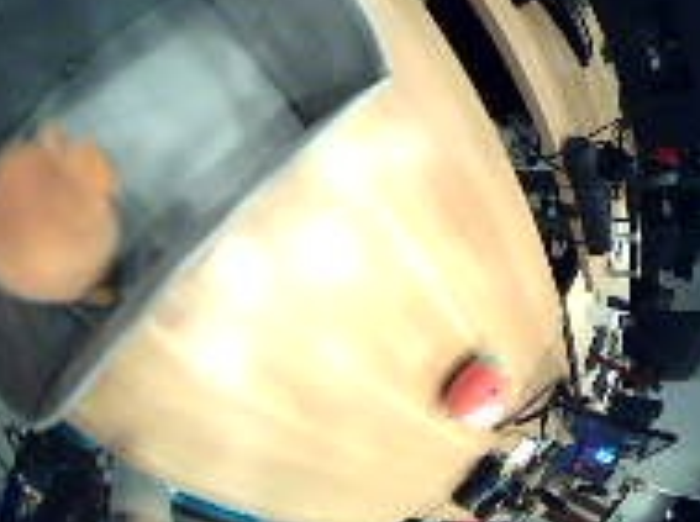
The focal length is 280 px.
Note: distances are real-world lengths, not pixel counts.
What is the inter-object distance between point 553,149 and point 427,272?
329 millimetres

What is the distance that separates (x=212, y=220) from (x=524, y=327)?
63.4 centimetres

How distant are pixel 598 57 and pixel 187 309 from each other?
1.11 m

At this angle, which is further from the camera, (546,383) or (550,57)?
(546,383)

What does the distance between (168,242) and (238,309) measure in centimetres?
10.1

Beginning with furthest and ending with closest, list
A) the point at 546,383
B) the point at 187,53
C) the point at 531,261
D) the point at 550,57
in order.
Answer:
the point at 546,383
the point at 531,261
the point at 550,57
the point at 187,53

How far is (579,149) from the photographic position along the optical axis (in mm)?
372

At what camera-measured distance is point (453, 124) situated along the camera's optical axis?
0.36 meters

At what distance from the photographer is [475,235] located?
42.3 centimetres

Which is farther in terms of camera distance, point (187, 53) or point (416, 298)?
point (416, 298)

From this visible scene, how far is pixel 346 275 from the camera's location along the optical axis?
33.9 cm

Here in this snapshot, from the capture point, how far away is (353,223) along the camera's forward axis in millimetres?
327

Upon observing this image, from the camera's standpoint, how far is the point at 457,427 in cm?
52.6

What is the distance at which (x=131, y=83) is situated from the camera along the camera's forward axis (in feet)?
0.60

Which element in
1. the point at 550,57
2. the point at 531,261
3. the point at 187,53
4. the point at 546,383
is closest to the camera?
the point at 187,53

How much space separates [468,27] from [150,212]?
0.80 metres

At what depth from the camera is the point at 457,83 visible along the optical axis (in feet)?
1.15

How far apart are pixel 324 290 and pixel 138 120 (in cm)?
26.5

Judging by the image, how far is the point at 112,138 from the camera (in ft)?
0.63

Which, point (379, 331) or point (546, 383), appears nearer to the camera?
point (379, 331)

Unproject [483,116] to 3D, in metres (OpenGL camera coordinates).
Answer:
(0.223, 0.229, -0.385)

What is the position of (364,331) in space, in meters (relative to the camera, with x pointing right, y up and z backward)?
(0.019, -0.093, -0.368)

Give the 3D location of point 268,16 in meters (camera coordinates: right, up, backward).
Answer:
(-0.069, 0.188, -0.160)
